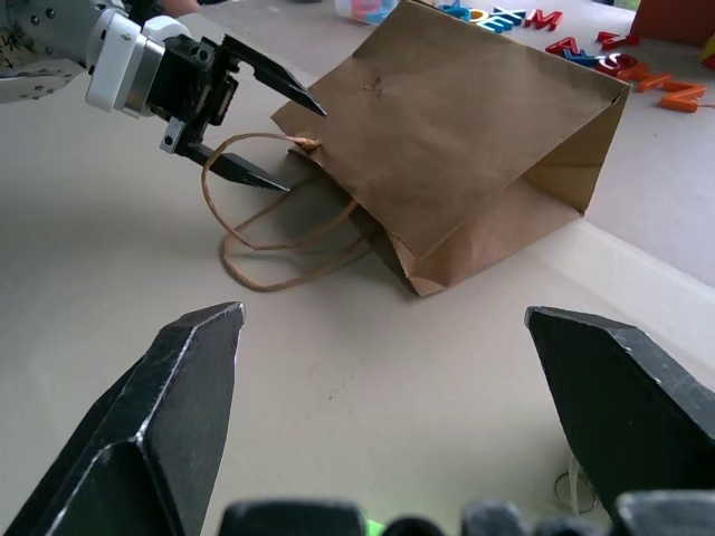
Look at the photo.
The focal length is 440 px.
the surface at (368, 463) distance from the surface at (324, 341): 7 cm
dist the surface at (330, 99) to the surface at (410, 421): 27 cm
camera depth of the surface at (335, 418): 22 cm
